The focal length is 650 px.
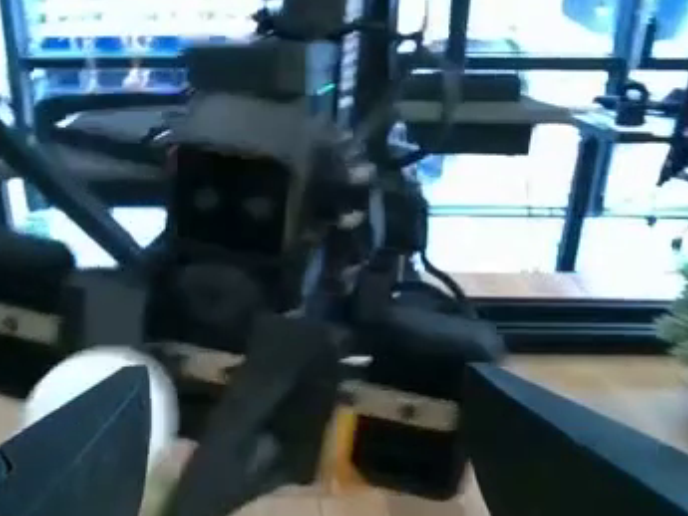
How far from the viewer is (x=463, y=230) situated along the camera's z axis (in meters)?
3.36

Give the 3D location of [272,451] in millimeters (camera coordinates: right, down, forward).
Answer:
(-22, 58, 189)

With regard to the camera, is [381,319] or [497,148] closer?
[381,319]

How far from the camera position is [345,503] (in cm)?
37.4

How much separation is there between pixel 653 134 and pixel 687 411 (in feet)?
6.00

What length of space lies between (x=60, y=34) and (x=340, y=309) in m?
3.44

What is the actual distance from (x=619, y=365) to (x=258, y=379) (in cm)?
44.6

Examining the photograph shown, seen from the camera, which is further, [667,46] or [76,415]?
[667,46]

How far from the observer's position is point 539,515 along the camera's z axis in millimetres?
85

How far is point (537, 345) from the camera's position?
1.850 feet

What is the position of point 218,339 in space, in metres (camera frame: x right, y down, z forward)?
(-0.041, 0.027, 0.205)

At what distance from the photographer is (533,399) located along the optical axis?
92mm

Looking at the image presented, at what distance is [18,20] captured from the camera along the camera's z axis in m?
3.06

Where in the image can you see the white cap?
(64, 383)

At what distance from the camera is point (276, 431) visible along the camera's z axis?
0.19 meters

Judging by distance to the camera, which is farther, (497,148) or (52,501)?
(497,148)

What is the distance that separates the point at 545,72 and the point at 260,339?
358.4cm

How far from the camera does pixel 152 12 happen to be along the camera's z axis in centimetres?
316.6
